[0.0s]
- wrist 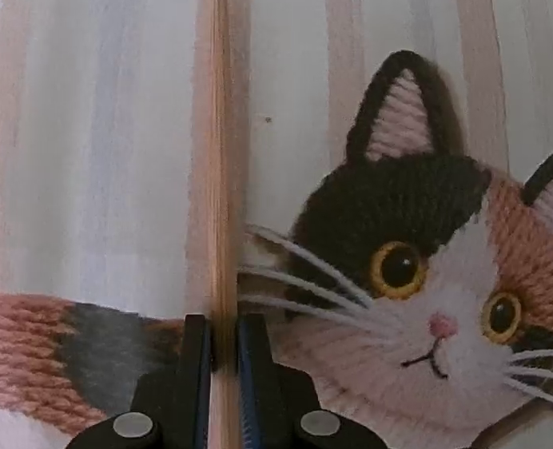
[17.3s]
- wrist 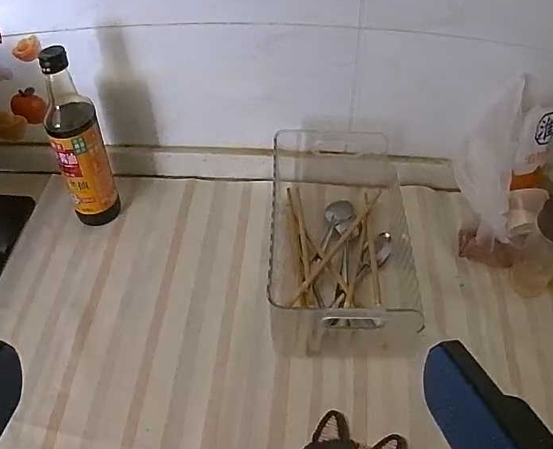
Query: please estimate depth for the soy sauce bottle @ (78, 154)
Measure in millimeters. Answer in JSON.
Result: {"result_mm": 531}
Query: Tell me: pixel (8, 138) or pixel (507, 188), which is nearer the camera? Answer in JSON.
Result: {"result": "pixel (507, 188)"}
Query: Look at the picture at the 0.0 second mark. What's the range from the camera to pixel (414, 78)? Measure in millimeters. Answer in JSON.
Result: {"result_mm": 149}
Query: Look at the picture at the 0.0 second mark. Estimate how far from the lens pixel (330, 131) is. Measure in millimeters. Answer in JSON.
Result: {"result_mm": 145}
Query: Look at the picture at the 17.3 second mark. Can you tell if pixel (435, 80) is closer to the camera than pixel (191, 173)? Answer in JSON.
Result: {"result": true}
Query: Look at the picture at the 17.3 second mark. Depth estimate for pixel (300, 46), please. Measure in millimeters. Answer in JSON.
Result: {"result_mm": 542}
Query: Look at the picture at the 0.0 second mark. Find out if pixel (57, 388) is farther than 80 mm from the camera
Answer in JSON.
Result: {"result": true}
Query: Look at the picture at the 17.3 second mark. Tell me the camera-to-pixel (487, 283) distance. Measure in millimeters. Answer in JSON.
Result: {"result_mm": 571}
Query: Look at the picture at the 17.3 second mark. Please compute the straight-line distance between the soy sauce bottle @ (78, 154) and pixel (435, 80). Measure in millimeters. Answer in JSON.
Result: {"result_mm": 436}
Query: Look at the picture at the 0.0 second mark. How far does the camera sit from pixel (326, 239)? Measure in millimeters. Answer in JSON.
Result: {"result_mm": 144}
